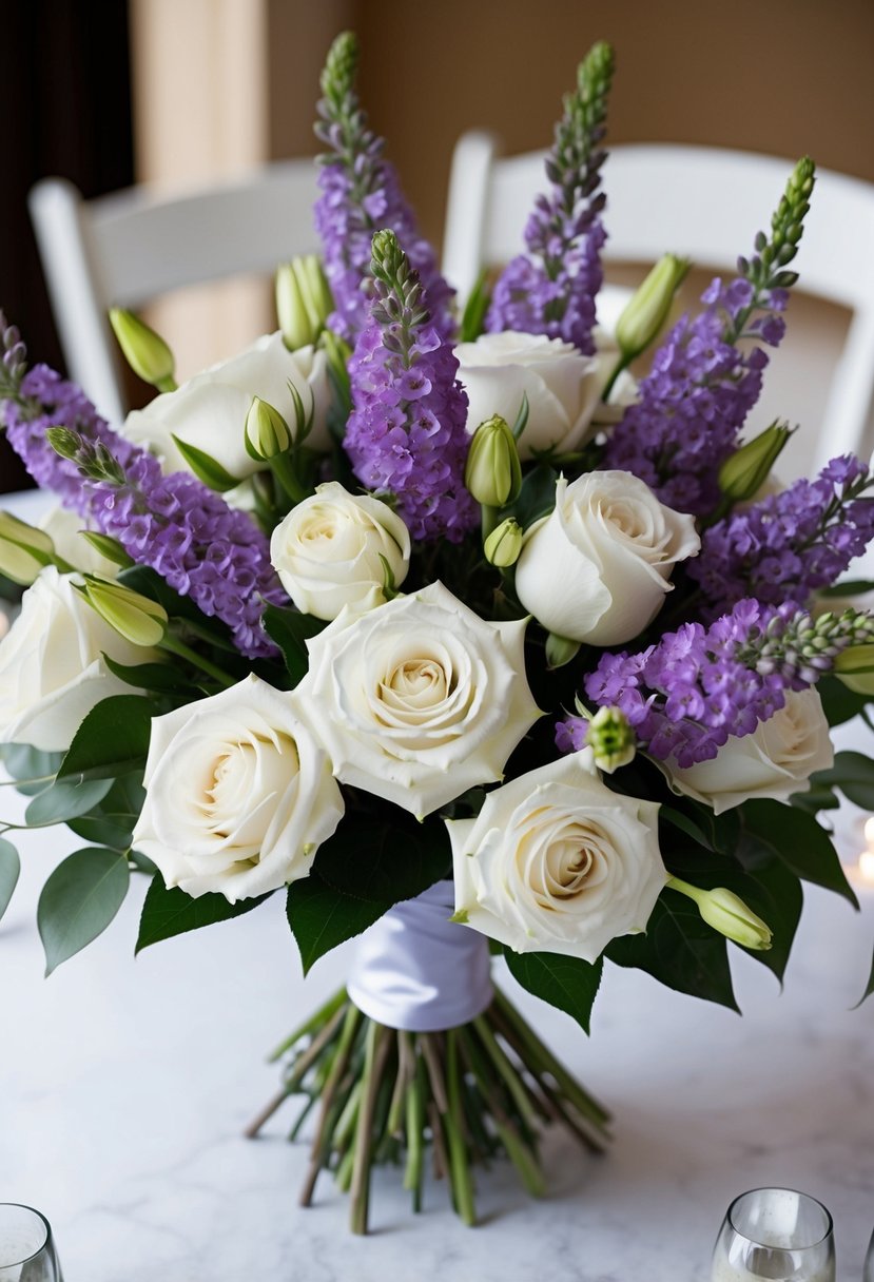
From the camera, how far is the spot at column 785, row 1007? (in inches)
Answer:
43.3
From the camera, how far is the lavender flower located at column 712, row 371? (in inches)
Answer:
35.1
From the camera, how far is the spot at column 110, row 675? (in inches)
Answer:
33.9
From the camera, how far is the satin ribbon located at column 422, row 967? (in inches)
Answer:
37.4
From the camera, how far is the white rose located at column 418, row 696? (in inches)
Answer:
30.9
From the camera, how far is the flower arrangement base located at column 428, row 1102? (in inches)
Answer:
38.5
